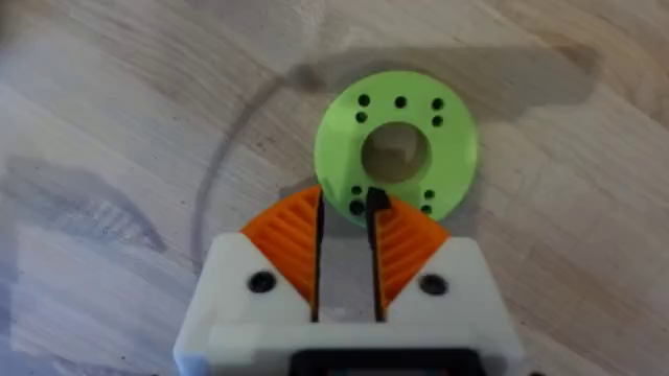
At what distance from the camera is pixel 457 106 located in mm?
196

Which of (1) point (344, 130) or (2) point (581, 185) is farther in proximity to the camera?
(2) point (581, 185)

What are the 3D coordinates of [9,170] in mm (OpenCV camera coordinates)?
(-204, -7, 236)

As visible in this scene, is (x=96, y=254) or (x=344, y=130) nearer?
(x=344, y=130)

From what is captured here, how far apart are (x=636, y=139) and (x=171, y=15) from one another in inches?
10.58

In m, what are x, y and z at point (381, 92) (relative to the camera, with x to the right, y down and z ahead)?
(0.022, -0.046, 0.197)

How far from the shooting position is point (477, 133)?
0.218m

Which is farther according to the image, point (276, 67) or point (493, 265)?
point (493, 265)

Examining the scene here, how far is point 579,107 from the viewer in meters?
0.213

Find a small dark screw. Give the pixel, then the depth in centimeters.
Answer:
(356, 208), 22.0 centimeters

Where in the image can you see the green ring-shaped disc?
[397,146]

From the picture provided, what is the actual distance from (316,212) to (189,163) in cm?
9.8

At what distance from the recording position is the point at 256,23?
0.688 feet

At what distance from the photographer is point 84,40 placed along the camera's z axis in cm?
21.6

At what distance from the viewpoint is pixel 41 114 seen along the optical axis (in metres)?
0.227

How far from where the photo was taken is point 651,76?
207 millimetres

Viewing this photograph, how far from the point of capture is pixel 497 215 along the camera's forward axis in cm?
23.0

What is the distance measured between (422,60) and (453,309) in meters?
0.138

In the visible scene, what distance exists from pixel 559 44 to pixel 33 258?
345mm
